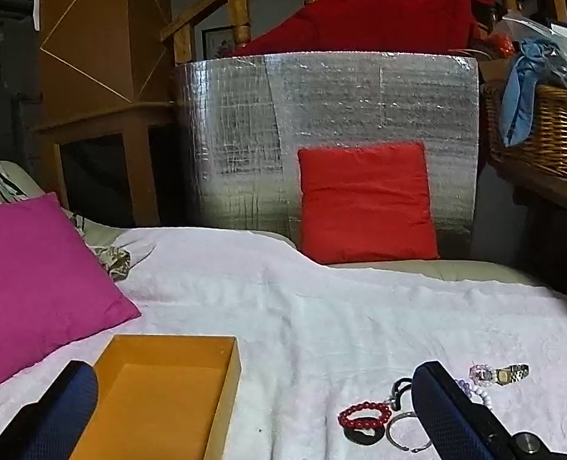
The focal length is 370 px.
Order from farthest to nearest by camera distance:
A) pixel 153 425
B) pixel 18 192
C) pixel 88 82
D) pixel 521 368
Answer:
pixel 88 82, pixel 18 192, pixel 521 368, pixel 153 425

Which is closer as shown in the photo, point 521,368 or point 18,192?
point 521,368

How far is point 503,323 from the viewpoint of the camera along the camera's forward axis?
0.595 metres

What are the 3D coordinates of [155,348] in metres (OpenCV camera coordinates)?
(-0.195, 0.180, 0.523)

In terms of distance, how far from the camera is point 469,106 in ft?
3.471

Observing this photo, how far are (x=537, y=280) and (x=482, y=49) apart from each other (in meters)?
0.634

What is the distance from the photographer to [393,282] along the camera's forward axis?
79.9 cm

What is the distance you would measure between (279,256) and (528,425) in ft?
2.114

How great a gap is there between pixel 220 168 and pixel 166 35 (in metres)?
0.549

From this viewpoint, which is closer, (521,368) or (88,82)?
(521,368)

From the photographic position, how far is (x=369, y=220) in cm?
104.7

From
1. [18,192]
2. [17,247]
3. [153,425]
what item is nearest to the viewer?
[153,425]

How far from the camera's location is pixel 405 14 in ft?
3.387

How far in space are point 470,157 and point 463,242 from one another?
11.95 inches

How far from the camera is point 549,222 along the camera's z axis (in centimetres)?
105.8

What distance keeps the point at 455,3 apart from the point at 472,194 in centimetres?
66.1

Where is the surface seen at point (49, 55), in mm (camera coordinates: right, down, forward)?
(-777, -623, 982)

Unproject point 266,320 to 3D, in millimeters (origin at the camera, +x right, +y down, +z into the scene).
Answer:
(-32, 169, 679)

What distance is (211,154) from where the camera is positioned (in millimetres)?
1258

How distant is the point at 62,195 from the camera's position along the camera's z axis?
1123 millimetres

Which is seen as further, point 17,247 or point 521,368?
point 17,247

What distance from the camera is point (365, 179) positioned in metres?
1.109

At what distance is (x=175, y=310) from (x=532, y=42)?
1054 mm
